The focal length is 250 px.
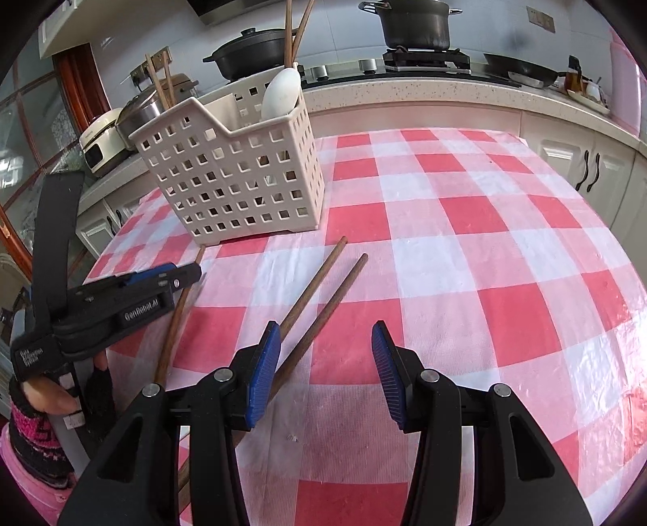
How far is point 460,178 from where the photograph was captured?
24.2cm

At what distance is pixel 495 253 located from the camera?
164 mm

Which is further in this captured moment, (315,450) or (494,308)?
(494,308)

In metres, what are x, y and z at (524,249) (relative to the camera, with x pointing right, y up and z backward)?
(0.166, 0.015, -0.158)

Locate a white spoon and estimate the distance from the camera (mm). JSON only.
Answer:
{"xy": [280, 94], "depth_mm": 156}

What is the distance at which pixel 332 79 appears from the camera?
394 millimetres

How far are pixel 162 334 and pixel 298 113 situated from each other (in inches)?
8.48

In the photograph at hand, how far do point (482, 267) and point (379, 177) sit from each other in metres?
0.161

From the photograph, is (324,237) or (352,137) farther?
(352,137)

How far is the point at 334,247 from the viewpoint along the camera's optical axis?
0.676 ft

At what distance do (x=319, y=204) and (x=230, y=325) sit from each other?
134 millimetres

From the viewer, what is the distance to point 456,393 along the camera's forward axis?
0.217 feet

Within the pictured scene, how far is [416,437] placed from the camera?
99 millimetres

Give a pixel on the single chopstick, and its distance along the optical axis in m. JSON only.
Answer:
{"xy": [174, 328], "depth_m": 0.179}

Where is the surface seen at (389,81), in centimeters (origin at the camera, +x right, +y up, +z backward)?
(10.4, 30.2, -31.4)

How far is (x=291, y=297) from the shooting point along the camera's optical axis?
0.179 metres

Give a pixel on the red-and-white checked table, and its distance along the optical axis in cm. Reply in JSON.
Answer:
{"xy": [464, 242], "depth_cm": 17.8}

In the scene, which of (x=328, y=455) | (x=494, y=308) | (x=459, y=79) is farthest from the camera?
(x=459, y=79)

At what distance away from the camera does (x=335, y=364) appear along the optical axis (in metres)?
0.138

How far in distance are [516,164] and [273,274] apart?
0.348 m
